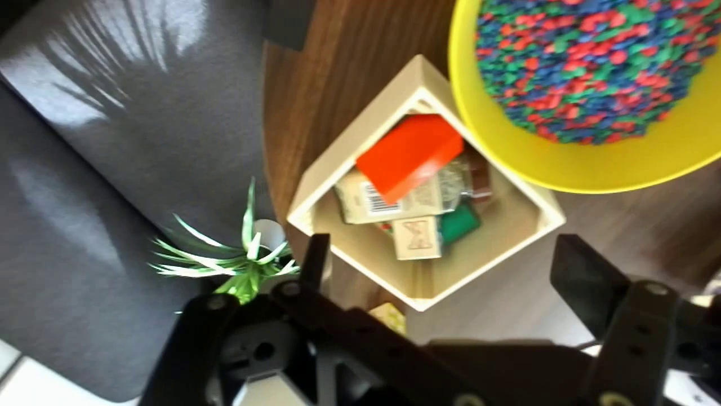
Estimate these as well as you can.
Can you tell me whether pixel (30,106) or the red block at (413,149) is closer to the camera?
red block at (413,149)
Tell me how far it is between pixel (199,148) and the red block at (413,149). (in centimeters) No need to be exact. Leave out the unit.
96
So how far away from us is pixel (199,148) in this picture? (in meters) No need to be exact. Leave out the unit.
1.08
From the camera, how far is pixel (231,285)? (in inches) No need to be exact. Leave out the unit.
41
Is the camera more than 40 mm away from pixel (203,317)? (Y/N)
Y
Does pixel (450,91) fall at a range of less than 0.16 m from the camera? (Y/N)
N
